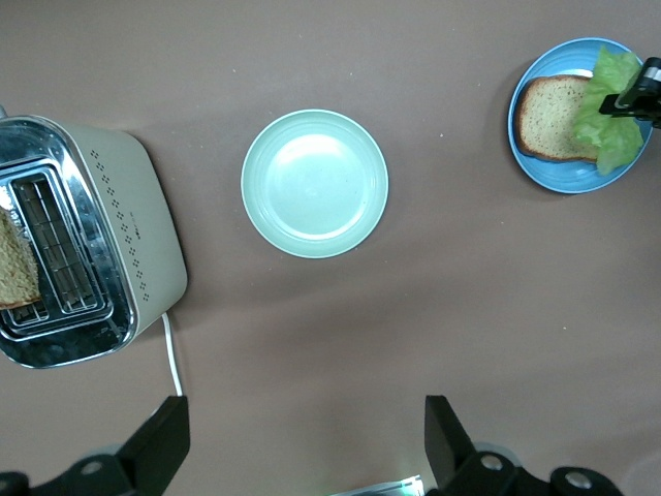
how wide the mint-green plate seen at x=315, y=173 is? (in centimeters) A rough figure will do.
Approximately 20 centimetres.
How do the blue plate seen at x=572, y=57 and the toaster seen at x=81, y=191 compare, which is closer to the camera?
It looks like the toaster is nearer.
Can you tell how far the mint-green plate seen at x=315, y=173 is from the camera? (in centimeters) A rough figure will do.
55 centimetres, roughly.
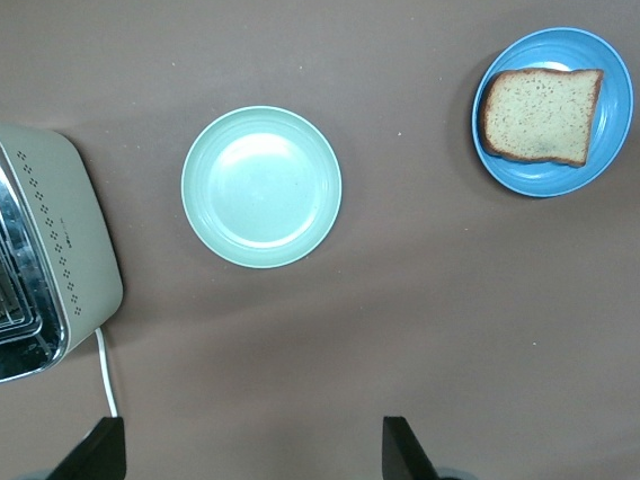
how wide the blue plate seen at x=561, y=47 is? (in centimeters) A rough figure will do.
Approximately 20 centimetres.
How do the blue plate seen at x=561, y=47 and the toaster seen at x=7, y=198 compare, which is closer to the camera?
It looks like the toaster is nearer.
